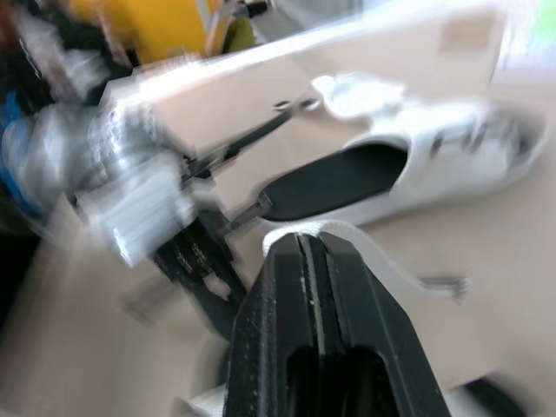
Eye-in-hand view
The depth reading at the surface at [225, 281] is 0.188 metres.
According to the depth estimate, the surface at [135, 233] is 0.147 metres from the camera.
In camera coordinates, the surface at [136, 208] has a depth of 0.152 metres.
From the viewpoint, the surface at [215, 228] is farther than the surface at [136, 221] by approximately 0.039 metres.
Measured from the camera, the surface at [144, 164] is 0.177 metres away.
